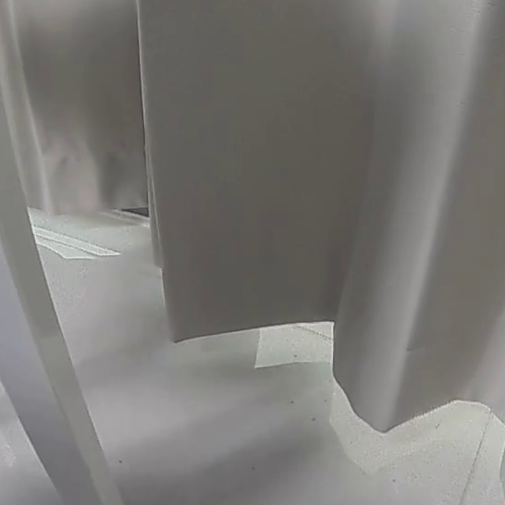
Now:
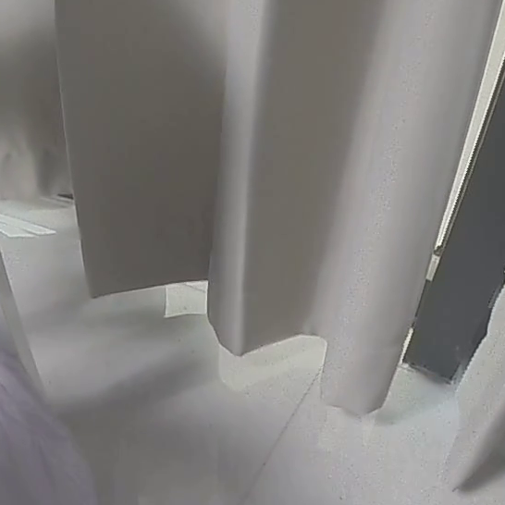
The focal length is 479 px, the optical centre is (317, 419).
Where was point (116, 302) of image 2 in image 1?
[205, 348]
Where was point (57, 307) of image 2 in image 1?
[124, 352]
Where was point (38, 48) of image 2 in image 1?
[105, 25]
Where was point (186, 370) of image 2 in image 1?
[306, 445]
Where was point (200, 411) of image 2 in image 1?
[331, 502]
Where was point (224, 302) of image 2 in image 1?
[369, 357]
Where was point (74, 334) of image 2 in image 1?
[151, 389]
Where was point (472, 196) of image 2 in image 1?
out of view
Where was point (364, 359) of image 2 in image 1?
out of view
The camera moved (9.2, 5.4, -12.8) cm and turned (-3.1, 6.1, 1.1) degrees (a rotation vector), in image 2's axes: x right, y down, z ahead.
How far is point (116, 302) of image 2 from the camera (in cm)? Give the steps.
In image 1: (205, 348)
Lens distortion: too large to triangulate
Depth: about 55.2 cm
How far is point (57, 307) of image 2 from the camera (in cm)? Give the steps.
In image 1: (124, 352)
Lens distortion: too large to triangulate
Depth: about 52.7 cm
